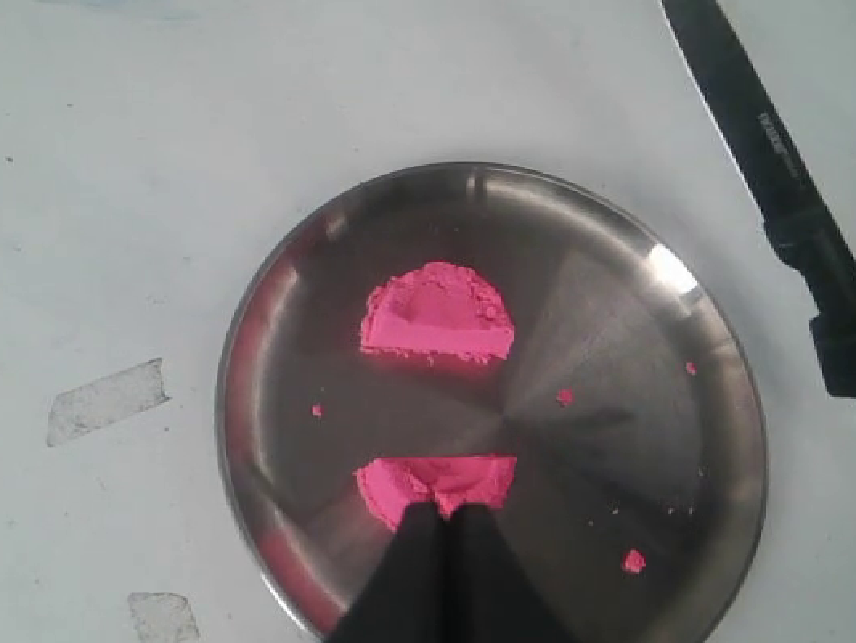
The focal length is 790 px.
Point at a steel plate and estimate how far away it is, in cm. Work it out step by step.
Position in the image: (649, 465)
Opposite edges: (221, 365), (765, 461)
Size in the image = √((765 − 221)² + (461 − 365)²) = 552 px
Real size ≈ 26.1 cm
Depth = focal length × real size / size in the image = 790 × 26.1 / 552 = 37.4 cm
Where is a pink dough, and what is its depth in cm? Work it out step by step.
Position in the image: (392, 483)
Opposite edges: (362, 495), (508, 490)
Size in the image = √((508 − 362)² + (495 − 490)²) = 146 px
Real size ≈ 6.4 cm
Depth = focal length × real size / size in the image = 790 × 6.4 / 146 = 34.6 cm
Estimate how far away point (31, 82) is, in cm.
38.3
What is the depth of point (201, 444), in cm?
34.0
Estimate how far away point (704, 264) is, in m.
0.437
